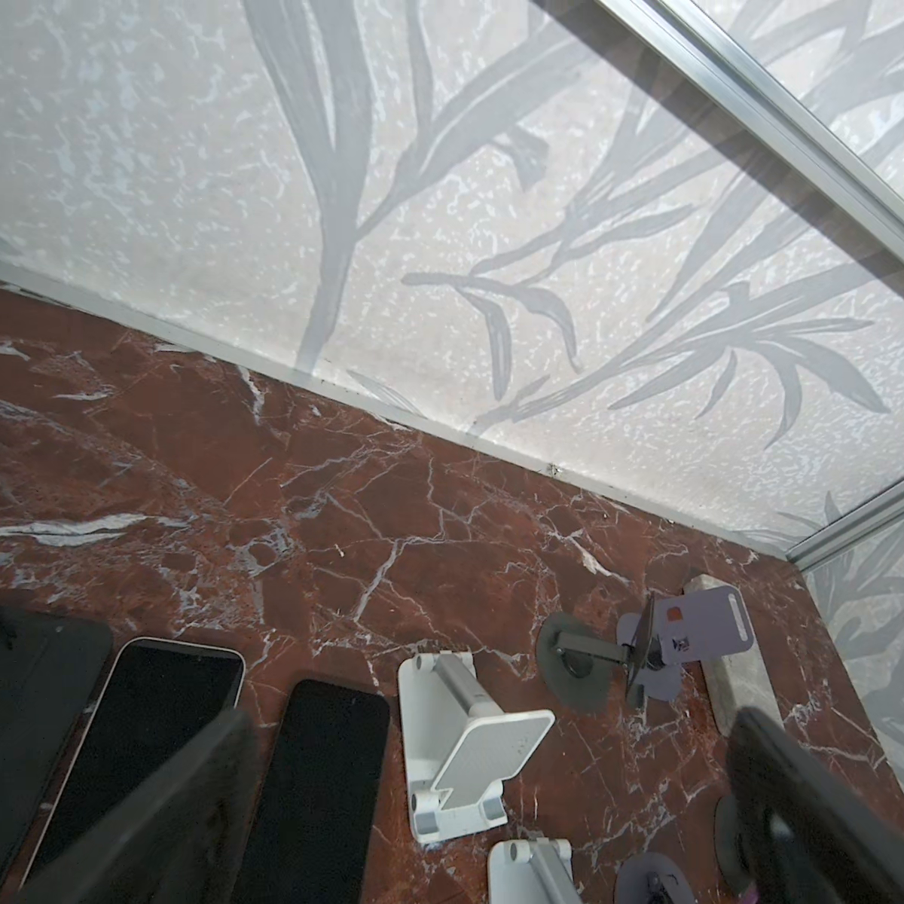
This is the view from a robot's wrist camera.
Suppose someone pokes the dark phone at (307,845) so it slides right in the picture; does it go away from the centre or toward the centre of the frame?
toward the centre
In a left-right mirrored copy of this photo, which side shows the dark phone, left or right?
right
